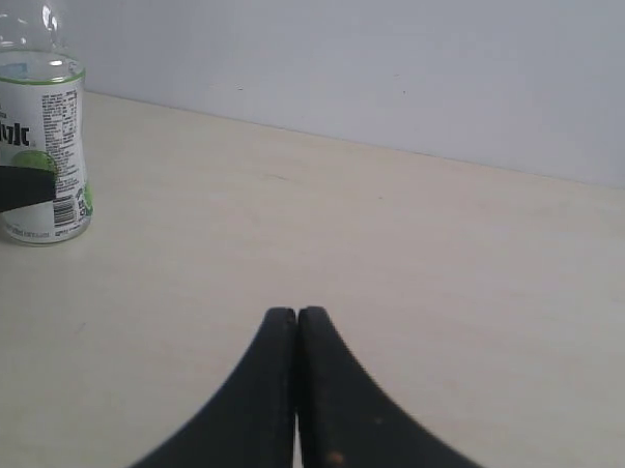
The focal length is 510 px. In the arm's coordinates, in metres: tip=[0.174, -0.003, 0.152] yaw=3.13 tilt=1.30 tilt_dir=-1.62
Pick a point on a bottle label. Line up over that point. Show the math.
Bottle label: at (36, 117)
Going straight down, the gripper lands: below the image
Error right in the image ≈ -0.148 m
Error up in the image ≈ 0.211 m
Image right, in the arm's axes = (cos(yaw), sin(yaw)) = (cos(3.13), sin(3.13)) = (-1.000, 0.012)
Image up, in the arm's axes = (-sin(yaw), cos(yaw)) = (-0.012, -1.000)
Move = error right × image right + error up × image up = -0.148 × (-1.000, 0.012) + 0.211 × (-0.012, -1.000) = (0.145, -0.213) m
Goal = tip + move = (0.174, -0.003) + (0.145, -0.213) = (0.319, -0.216) m
Length of the move = √(0.145² + (-0.213)²) = 0.258 m
Lined up before moving (within 0.02 m)? 0.258 ≥ 0.02, so no
